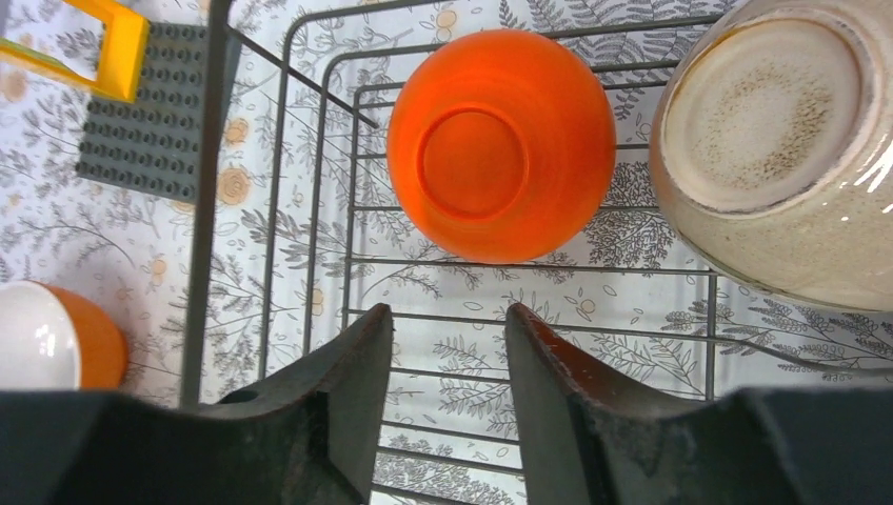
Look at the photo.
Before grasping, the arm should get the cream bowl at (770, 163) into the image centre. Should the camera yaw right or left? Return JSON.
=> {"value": "right"}
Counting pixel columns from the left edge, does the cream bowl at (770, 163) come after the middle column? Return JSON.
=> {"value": "yes"}
